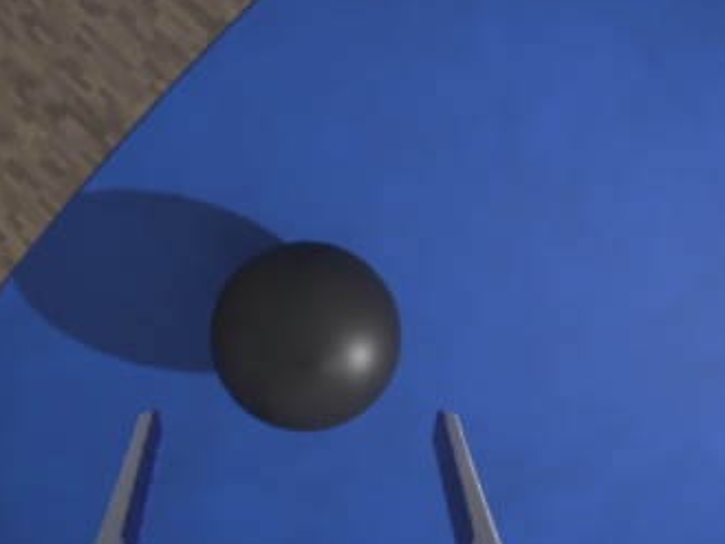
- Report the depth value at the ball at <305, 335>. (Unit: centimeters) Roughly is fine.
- Around 18 centimeters
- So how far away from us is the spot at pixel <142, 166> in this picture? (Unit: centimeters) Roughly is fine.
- Around 22 centimeters
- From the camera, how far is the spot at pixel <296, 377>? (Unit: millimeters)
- Around 178 millimeters
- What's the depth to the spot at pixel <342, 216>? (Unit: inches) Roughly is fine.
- Around 9 inches
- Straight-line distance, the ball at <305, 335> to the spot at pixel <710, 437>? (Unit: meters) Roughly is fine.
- Around 0.26 meters
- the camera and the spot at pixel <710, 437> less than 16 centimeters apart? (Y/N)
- N
